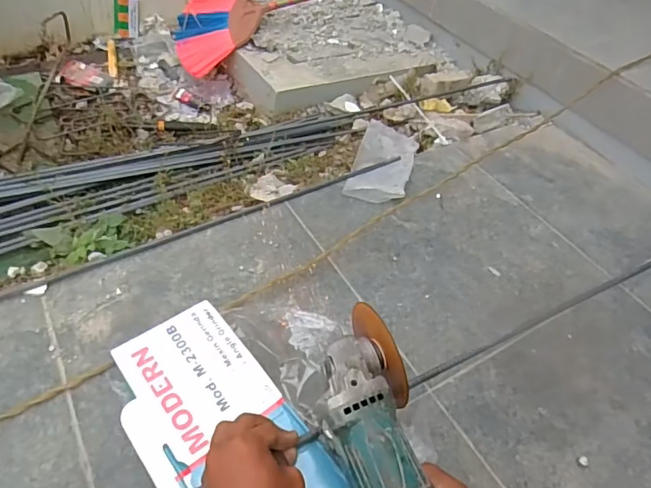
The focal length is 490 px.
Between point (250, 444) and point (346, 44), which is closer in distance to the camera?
point (250, 444)

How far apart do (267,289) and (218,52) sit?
2.156 feet

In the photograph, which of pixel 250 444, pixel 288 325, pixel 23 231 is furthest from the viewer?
pixel 23 231

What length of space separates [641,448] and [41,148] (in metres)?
1.069

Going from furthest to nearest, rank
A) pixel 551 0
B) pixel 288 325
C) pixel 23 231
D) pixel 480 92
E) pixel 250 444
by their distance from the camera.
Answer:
pixel 551 0, pixel 480 92, pixel 23 231, pixel 288 325, pixel 250 444

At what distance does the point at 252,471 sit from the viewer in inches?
15.36

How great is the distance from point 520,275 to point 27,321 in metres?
0.719

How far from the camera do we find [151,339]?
1.725 feet

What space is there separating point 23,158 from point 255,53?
53.7 cm

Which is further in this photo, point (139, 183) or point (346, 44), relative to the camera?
point (346, 44)

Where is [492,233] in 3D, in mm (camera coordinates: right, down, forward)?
(284, -19, 857)

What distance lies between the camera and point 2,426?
1.823ft

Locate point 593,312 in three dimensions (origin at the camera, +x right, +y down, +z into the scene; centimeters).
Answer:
(40.0, 10.2, 76.6)

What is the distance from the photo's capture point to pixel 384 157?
0.967 m

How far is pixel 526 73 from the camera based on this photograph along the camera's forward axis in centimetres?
111.9

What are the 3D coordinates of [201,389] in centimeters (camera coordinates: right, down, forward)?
(-12.5, 14.5, 50.2)

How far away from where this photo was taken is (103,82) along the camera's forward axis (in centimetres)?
111.3

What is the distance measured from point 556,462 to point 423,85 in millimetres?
835

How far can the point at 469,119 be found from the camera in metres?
1.120

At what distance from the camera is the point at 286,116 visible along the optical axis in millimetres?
1066

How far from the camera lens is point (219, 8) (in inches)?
46.99

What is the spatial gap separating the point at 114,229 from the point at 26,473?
363 mm

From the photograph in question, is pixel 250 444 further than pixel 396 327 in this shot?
No
